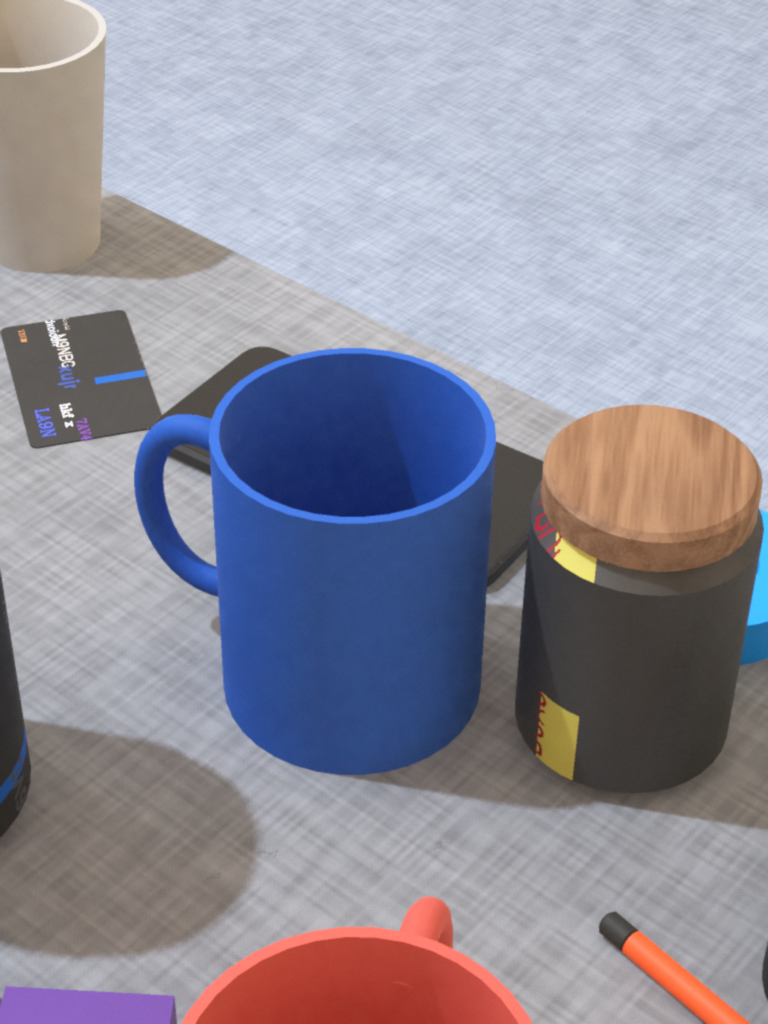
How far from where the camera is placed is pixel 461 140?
2.350 m

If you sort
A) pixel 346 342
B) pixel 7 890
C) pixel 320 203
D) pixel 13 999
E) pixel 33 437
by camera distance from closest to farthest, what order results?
1. pixel 13 999
2. pixel 7 890
3. pixel 33 437
4. pixel 346 342
5. pixel 320 203

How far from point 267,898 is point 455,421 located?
0.533 feet

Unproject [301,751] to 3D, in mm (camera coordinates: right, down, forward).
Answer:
(-27, 78, 630)

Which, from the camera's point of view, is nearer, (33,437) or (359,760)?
(359,760)

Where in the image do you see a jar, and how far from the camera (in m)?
(637, 596), 0.566 m

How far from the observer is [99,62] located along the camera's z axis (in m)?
0.811

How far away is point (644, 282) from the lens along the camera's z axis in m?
2.115

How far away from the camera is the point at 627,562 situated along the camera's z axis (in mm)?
563

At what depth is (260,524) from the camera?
1.889 ft

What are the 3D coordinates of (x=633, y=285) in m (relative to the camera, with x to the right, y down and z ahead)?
(0.272, -0.247, 2.111)

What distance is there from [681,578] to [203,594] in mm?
202

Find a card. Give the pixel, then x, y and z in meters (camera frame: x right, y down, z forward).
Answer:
[79,379], at (-0.126, -0.055, 0.797)

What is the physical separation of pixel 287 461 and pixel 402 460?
0.127 ft

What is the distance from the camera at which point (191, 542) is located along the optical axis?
2.365 feet

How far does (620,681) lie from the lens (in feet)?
1.933

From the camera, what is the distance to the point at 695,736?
611 mm

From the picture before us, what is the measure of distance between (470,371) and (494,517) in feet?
0.342

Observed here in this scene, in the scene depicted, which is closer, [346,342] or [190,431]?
[190,431]
